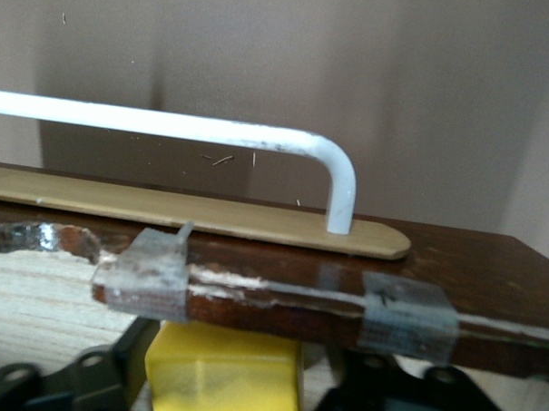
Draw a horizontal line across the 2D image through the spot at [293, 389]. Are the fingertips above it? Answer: Yes.
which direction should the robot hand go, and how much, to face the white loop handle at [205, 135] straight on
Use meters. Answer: Approximately 0.010 meters left and 0.084 meters up.
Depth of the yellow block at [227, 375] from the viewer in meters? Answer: I'd estimate 0.112 meters.
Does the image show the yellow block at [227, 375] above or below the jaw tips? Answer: The yellow block at [227, 375] appears below the jaw tips in the image.
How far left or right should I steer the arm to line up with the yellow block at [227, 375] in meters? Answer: It's 0.003 meters left.
